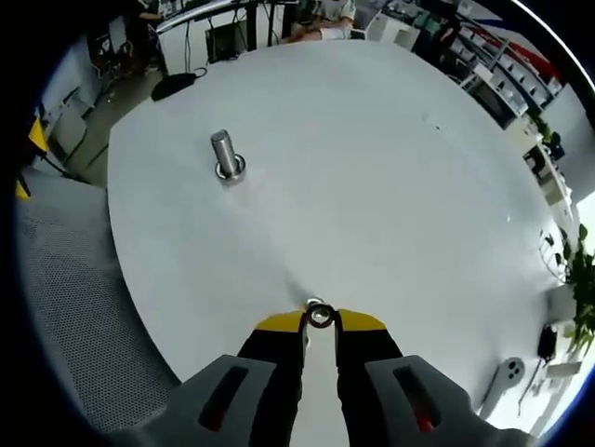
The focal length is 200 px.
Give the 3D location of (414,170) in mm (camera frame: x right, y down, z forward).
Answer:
(149, -78, 253)

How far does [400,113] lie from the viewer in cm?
30.6

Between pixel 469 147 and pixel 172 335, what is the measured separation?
24.06 inches

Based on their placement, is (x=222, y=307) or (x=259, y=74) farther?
(x=259, y=74)

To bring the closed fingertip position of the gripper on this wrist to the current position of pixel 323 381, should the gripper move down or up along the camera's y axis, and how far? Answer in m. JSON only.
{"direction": "down", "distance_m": 0.097}

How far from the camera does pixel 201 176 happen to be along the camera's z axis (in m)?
0.206

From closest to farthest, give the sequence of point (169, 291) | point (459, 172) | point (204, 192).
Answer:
1. point (169, 291)
2. point (204, 192)
3. point (459, 172)

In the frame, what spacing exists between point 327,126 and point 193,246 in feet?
0.768

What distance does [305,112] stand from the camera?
0.872ft

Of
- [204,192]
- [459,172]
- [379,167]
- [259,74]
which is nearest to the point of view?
[204,192]

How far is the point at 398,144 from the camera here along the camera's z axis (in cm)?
26.8

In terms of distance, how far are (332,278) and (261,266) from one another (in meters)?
0.069

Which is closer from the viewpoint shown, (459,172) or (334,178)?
(334,178)

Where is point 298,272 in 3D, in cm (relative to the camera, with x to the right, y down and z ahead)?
(-1.2, 4.5, 18.4)

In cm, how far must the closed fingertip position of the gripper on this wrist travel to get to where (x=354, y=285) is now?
6.6

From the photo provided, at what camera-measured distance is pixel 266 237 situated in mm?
191

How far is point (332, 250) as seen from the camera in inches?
7.71

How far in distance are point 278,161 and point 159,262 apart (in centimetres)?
18.2

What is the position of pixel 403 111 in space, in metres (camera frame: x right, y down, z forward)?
(0.182, -0.224, 0.312)

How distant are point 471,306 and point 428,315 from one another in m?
0.093

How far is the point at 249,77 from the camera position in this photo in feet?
0.967

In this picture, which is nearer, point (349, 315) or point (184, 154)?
point (349, 315)

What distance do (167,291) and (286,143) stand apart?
22.4 cm

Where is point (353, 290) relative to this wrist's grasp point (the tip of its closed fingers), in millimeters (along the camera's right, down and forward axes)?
(30, 9, 56)

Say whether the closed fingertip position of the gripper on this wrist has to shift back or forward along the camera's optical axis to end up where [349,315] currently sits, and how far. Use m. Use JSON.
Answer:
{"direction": "back", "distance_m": 0.037}

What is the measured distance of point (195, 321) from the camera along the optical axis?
0.497ft

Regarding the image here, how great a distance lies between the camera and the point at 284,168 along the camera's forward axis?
0.223 metres
